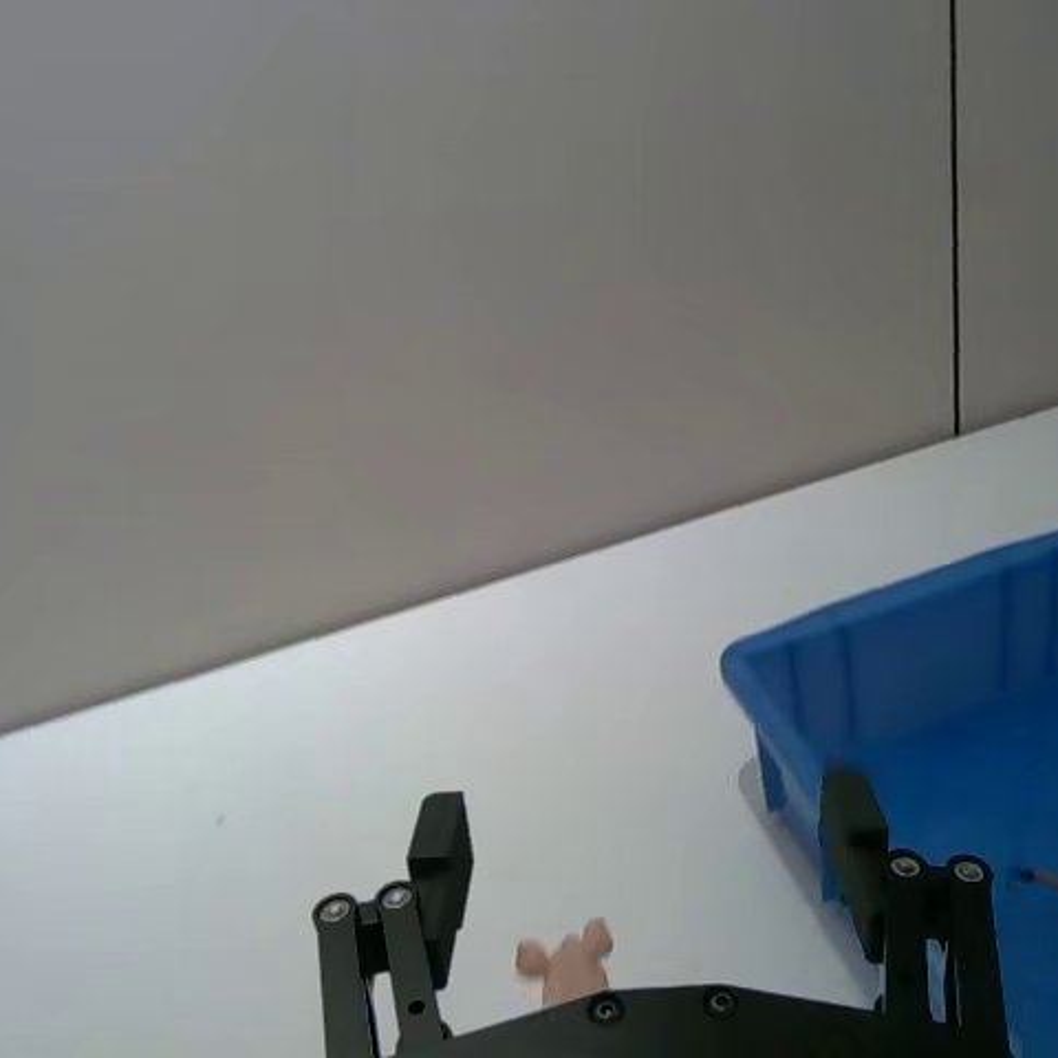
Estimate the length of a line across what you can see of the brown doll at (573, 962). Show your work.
True size ≈ 2.7 cm
Opposite edges: (524, 978), (610, 951)
Apparent size = √((610 - 524)² + (978 - 951)²) = 90 px
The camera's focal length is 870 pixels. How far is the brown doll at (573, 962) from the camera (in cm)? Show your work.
Distance from the camera = focal length × true size / apparent size = 870 × 2.7 / 90 = 26.1 cm
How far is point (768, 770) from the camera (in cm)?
34.0
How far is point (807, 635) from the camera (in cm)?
32.8
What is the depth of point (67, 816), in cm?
41.5
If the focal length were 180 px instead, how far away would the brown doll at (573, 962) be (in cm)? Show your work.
Distance from the camera = focal length × true size / apparent size = 180 × 2.7 / 90 = 5.4 cm
